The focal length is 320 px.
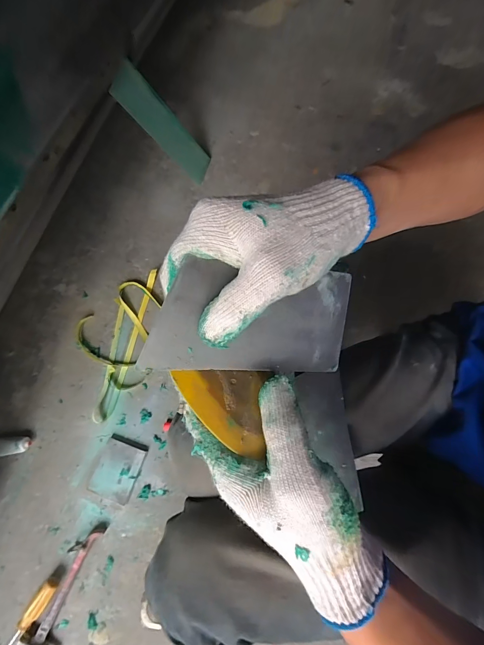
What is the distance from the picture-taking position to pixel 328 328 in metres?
0.232

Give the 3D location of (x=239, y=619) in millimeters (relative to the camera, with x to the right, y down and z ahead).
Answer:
(-2, 231, 246)

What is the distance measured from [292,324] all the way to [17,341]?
0.851 m

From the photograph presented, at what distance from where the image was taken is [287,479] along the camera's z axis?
169 millimetres

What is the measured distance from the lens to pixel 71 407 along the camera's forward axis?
76.1cm

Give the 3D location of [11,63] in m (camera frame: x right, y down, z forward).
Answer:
(-0.348, -0.392, 0.479)

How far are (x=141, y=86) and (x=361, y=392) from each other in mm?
824

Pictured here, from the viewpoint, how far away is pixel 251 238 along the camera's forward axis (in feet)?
0.575

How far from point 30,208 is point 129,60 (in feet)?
1.291

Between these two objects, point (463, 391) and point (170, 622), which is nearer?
point (170, 622)

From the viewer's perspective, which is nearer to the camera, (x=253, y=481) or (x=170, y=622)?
(x=253, y=481)

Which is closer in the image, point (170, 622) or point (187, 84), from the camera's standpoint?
point (170, 622)

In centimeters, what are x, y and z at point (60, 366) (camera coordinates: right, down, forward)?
(-45.1, 10.9, 78.8)

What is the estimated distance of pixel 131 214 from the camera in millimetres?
883

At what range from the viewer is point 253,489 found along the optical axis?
0.584 ft

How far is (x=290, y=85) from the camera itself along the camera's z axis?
101.7 centimetres

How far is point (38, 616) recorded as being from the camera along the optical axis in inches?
25.01

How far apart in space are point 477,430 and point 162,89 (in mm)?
1143

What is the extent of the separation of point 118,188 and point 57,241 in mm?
225

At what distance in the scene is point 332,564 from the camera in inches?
6.59

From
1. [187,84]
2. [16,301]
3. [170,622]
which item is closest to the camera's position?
[170,622]

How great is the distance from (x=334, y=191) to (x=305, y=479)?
165 millimetres

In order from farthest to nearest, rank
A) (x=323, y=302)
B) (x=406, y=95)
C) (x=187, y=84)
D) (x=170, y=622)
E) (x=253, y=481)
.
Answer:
(x=187, y=84)
(x=406, y=95)
(x=170, y=622)
(x=323, y=302)
(x=253, y=481)
